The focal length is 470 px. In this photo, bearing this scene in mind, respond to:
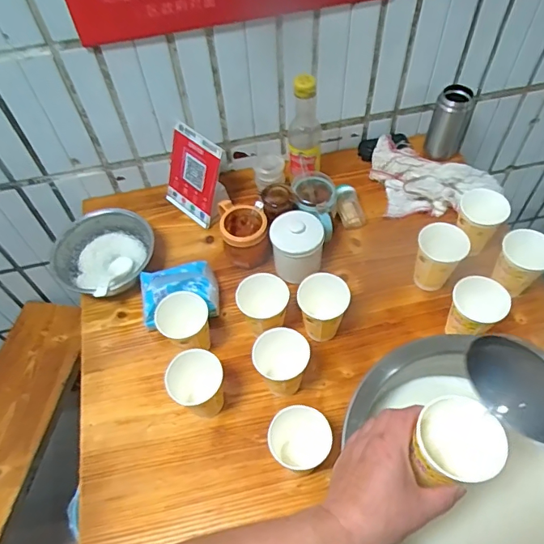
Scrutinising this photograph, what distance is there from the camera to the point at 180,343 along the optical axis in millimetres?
685

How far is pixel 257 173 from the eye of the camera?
845 millimetres

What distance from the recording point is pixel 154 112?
855mm

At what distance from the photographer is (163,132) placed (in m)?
0.891

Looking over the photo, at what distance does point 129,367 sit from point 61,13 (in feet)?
1.849

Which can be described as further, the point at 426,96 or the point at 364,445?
the point at 426,96

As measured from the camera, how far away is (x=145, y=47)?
757 millimetres

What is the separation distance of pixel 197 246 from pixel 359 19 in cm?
48.8

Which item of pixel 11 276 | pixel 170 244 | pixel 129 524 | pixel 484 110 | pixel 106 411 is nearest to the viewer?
pixel 129 524

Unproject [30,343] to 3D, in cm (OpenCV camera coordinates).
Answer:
(-57.6, 17.1, 111.4)

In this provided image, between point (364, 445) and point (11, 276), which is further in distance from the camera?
point (11, 276)

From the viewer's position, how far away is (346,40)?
2.688 ft

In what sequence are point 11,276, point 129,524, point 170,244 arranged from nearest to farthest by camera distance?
point 129,524 → point 170,244 → point 11,276

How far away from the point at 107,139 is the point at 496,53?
77.1 cm

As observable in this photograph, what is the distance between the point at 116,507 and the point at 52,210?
63.8cm

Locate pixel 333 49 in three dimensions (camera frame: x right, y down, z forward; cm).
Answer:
(11.0, -39.4, 82.8)

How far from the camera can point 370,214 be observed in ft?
2.993

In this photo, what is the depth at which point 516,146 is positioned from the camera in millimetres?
1109

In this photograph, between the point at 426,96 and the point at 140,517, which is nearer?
the point at 140,517

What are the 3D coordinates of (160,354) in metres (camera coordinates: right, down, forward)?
(-0.185, 0.138, 0.779)

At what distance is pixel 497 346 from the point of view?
376mm

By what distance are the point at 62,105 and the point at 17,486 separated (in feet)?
2.434

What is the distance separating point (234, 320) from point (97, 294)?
0.228 m
